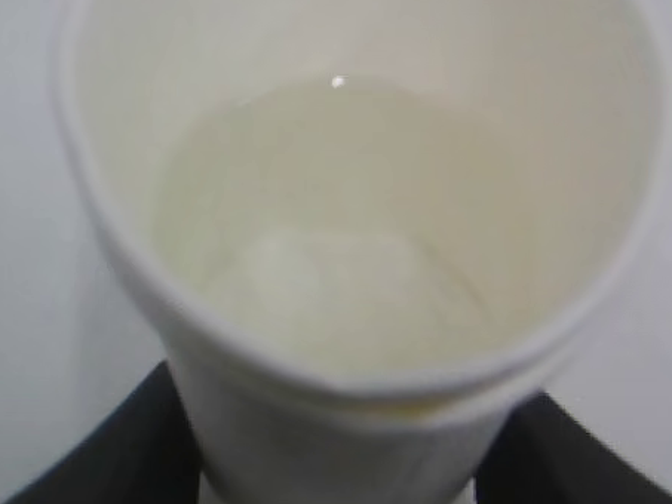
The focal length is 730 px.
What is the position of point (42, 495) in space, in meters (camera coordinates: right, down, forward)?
(-0.032, 0.027, 0.081)

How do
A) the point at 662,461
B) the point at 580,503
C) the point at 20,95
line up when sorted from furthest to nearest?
the point at 20,95 > the point at 662,461 > the point at 580,503

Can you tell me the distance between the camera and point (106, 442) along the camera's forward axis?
0.092 m

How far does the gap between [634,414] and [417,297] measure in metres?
0.046

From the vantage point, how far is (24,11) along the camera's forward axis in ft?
0.710

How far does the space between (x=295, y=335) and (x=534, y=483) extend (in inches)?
2.51

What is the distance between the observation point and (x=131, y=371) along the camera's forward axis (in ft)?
0.458

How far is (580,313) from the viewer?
6.01 inches

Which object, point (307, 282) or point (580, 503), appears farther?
point (307, 282)

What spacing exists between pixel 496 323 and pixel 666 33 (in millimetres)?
135

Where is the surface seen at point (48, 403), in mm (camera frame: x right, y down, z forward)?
(-53, 28, 134)

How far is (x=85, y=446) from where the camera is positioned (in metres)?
0.091

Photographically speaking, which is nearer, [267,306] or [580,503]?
[580,503]

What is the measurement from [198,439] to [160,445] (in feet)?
0.061

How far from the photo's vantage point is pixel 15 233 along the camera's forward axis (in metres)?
0.160

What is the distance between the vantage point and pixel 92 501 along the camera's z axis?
79mm

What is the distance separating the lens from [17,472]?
0.413 feet
